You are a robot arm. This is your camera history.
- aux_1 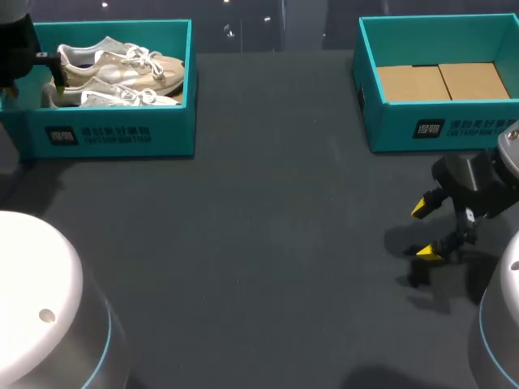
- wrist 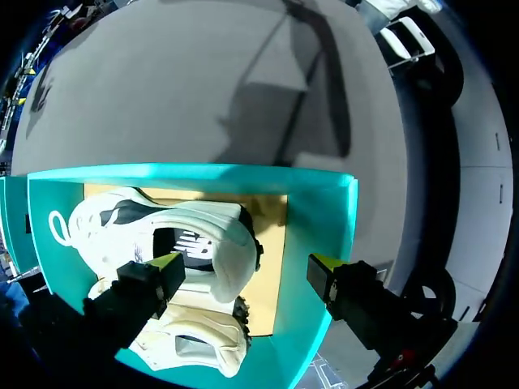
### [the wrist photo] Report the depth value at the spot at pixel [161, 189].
approximately 8.3 inches

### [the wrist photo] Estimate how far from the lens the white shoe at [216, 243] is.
approximately 4.7 inches

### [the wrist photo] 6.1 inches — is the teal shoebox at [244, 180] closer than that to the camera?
yes

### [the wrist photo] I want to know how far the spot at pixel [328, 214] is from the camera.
approximately 4.7 inches

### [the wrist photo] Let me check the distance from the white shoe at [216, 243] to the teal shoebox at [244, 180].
approximately 2.2 inches

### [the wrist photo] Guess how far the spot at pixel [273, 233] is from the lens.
approximately 9.1 inches

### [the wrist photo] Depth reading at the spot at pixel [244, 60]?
approximately 8.5 inches

